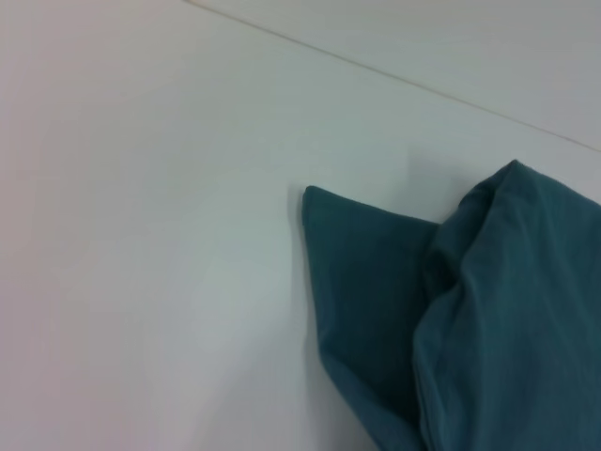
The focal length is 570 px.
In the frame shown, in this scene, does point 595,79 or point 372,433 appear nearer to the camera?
point 372,433

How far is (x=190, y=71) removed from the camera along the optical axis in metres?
0.325

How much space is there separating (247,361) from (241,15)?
0.219m

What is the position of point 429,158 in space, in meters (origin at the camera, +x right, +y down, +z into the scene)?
(0.083, -0.044, 0.350)

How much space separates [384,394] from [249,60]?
205 mm

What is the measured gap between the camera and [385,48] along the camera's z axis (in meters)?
0.397

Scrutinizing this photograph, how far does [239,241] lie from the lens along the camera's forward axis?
28.6 cm

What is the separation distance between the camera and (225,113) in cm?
31.8

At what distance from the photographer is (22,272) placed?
0.824 ft

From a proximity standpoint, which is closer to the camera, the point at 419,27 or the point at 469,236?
the point at 469,236

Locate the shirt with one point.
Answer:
(488, 311)

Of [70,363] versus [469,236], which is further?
[469,236]

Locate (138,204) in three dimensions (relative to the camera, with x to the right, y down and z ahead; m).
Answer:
(-0.076, -0.012, 0.279)

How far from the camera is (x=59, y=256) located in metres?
0.259

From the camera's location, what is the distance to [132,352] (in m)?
0.254

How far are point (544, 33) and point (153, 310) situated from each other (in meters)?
0.411

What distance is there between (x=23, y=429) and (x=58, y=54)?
18.6cm

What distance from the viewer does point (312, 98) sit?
34.5cm
